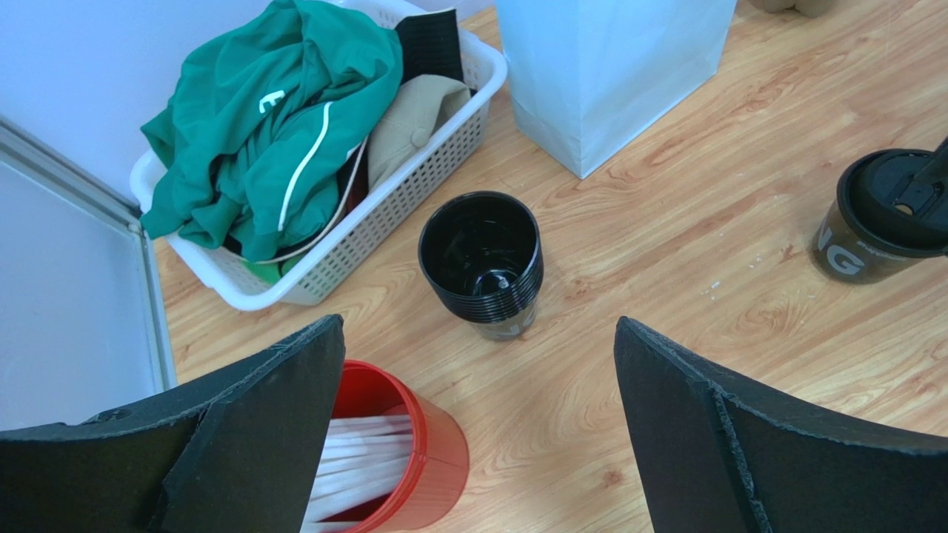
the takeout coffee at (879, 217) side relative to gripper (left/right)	Right.
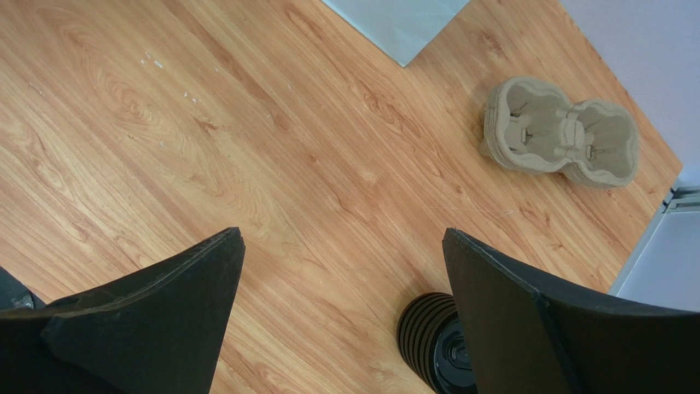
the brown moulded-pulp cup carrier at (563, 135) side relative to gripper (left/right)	Right.
